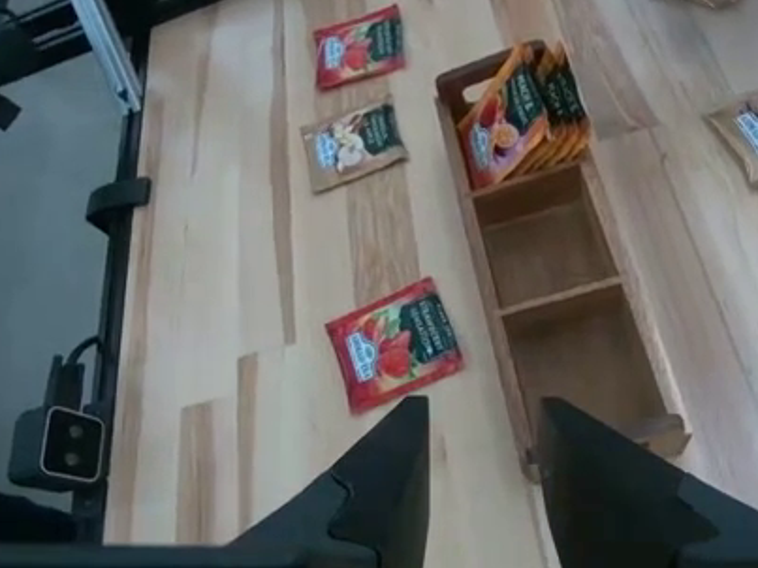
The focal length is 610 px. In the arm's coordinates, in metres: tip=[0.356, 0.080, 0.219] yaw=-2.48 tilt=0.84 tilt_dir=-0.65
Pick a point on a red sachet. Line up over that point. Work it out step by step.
Red sachet: at (392, 337)
Going straight down, the gripper lands at: (571, 536)
Offset right in the picture ≈ -0.097 m
Offset up in the picture ≈ 0.118 m
Picture right, in the arm's axes = (cos(yaw), sin(yaw)) = (cos(-2.48), sin(-2.48)) = (-0.789, -0.614)
Picture up, in the arm's axes = (-sin(yaw), cos(yaw)) = (0.614, -0.789)
Move = offset right × picture right + offset up × picture up = -0.097 × (-0.789, -0.614) + 0.118 × (0.614, -0.789) = (0.149, -0.034) m
Target = tip + move = (0.356, 0.080) + (0.149, -0.034) = (0.505, 0.046) m
Distance to move = √(0.149² + (-0.034)²) = 0.153 m
Lined up before the move (within 0.02 m)? 0.153 ≥ 0.02, so no
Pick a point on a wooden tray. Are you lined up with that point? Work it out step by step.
Wooden tray: at (567, 339)
Going straight down, the gripper lands at: (571, 536)
Offset right in the picture ≈ 0.008 m
Offset up in the picture ≈ 0.104 m
Picture right, in the arm's axes = (cos(yaw), sin(yaw)) = (cos(-2.48), sin(-2.48)) = (-0.789, -0.614)
Picture up, in the arm's axes = (-sin(yaw), cos(yaw)) = (0.614, -0.789)
Move = offset right × picture right + offset up × picture up = 0.008 × (-0.789, -0.614) + 0.104 × (0.614, -0.789) = (0.058, -0.087) m
Target = tip + move = (0.356, 0.080) + (0.058, -0.087) = (0.414, -0.007) m
Distance to move = √(0.058² + (-0.087)²) = 0.105 m
Lined up (within 0.02 m)? 0.105 ≥ 0.02, so no
